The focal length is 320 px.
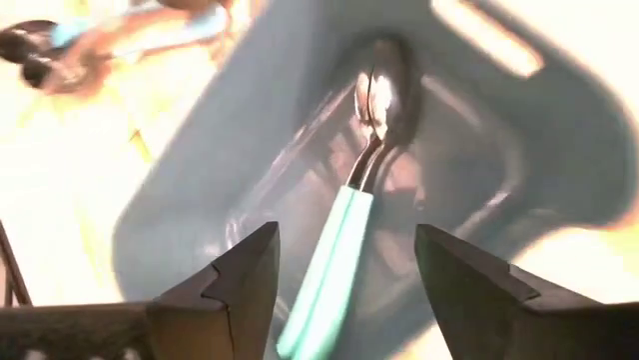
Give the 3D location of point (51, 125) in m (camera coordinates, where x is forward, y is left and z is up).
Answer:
(0.309, 0.265, 0.052)

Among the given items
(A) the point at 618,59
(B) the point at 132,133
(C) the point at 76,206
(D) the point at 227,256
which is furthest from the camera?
(C) the point at 76,206

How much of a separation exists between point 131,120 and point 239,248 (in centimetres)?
24.2

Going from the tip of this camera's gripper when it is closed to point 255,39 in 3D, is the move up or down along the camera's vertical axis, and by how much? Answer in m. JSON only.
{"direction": "up", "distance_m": 0.078}

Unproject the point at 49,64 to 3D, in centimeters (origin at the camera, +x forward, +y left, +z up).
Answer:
(26.5, 22.8, 9.5)

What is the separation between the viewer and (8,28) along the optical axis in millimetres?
265

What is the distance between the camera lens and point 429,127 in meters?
0.178

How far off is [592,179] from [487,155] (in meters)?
0.047

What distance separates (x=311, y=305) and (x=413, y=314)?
6.0 centimetres

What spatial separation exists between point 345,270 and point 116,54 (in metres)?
0.262

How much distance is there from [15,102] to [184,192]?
299mm

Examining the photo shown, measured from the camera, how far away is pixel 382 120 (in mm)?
178

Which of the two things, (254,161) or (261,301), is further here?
(254,161)

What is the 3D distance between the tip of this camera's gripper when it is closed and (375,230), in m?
0.085

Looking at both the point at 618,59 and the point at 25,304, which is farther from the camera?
the point at 25,304

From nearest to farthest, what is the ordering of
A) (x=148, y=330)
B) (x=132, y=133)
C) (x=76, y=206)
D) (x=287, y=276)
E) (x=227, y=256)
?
(x=148, y=330) → (x=227, y=256) → (x=287, y=276) → (x=132, y=133) → (x=76, y=206)

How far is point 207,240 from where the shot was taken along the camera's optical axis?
0.700ft

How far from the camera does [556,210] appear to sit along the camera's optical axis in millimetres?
159

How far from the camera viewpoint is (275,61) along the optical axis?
153 millimetres

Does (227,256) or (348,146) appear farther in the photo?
(348,146)

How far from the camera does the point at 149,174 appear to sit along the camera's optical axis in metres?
0.153

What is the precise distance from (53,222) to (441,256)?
0.374 metres

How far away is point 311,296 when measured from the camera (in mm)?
170

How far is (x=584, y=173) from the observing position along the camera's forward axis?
0.154 m

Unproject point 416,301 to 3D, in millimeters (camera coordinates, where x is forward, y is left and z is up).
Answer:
(184, -52, -69)

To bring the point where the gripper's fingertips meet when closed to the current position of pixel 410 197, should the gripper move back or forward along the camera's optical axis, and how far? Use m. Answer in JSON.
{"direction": "forward", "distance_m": 0.074}

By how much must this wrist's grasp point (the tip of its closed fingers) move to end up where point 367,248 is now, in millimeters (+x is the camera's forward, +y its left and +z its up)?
(84, -15, -22)
